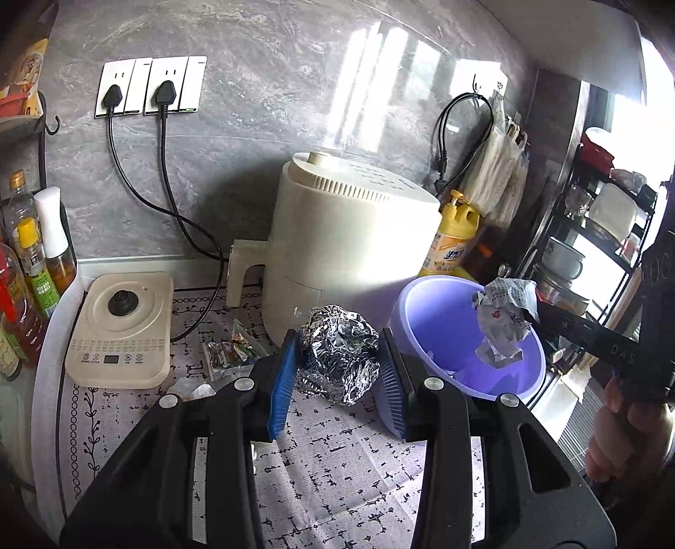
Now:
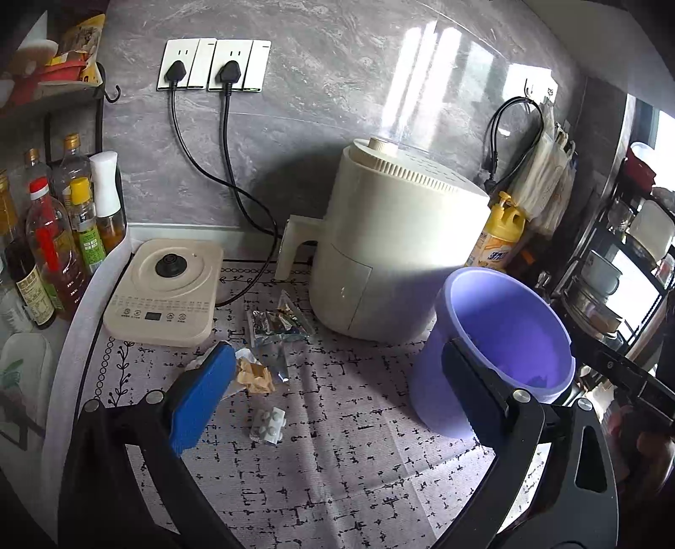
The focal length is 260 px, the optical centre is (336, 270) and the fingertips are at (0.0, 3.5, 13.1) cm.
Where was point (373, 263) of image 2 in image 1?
[322, 285]
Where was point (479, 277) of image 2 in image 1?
[433, 286]
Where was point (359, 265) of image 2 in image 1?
[307, 289]
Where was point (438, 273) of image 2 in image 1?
[391, 287]
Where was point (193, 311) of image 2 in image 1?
[149, 350]
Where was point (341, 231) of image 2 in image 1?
[286, 255]
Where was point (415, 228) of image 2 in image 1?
[362, 245]
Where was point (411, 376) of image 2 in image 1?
[377, 391]
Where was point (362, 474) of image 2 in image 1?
[342, 495]
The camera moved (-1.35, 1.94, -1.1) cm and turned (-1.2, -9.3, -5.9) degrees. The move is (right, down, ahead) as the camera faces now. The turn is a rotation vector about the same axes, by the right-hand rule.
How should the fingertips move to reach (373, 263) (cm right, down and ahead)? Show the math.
In image 1: (322, 285)
Lens distortion: small
With the camera's turn undone = (322, 285) rotated by (1.2, 9.3, 5.9) degrees = (363, 280)
Disparity in y = 280 - 263 = 17 px
Pixels from centre = 280 - 270 = 10 px
Depth = (focal length * move down - pixels from centre * move ahead) / disparity = (260 * 1.94 - 10 * (-1.1)) / 17 = (504.4 - (-11)) / 17 = 515.4 / 17 = 30.3 cm
Right of the camera = (x - centre x) * depth / focal length = (373 - 336) * 30.3 / 260 = 4.3 cm
Down from the camera = (y - centre y) * depth / focal length = (263 - 270) * 30.3 / 260 = -0.8 cm
Offset = (right, down, depth) - fingertips = (4.3, -0.8, 30.3) - (0.0, 3.5, 13.1) = (4.3, -4.3, 17.2) cm
Would closing now pinch that exact spot? no
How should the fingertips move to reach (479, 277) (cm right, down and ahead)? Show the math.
In image 1: (433, 286)
Lens distortion: large, but it mostly cancels out here
With the camera's turn undone = (433, 286) rotated by (1.2, 9.3, 5.9) degrees = (482, 295)
Disparity in y = 295 - 277 = 18 px
Pixels from centre = 295 - 270 = 25 px
Depth = (focal length * move down - pixels from centre * move ahead) / disparity = (260 * 1.94 - 25 * (-1.1)) / 18 = (504.4 - (-27.5)) / 18 = 531.9 / 18 = 29.5 cm
Right of the camera ≈ 18.1 cm
Down from the camera ≈ 0.8 cm
Offset = (right, down, depth) - fingertips = (18.1, 0.8, 29.5) - (0.0, 3.5, 13.1) = (18.1, -2.7, 16.4) cm
Would closing now pinch that exact spot? no
